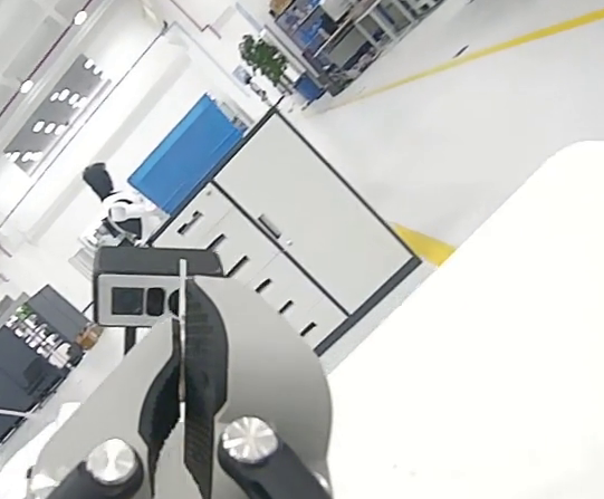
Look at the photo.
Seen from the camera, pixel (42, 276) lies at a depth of 5.59 m.
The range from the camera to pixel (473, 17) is 4.85 m.
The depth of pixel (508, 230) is 0.60 m.
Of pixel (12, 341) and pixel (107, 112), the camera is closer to pixel (12, 341).
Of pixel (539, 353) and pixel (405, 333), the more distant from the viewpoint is pixel (405, 333).
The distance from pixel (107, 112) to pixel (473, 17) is 3.67 m.
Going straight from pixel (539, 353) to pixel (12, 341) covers 4.32 m.
